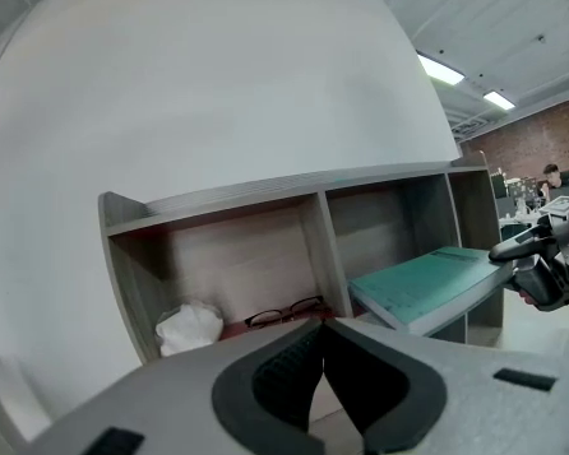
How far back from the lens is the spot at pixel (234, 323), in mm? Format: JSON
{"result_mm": 358}
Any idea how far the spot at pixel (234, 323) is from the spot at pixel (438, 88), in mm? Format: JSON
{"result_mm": 3667}
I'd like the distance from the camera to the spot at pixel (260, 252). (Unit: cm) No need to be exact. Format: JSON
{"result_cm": 38}
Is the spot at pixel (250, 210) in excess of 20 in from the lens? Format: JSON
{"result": false}
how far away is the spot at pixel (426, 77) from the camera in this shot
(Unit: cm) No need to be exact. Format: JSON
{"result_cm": 51}
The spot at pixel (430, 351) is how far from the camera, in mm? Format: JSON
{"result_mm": 55}
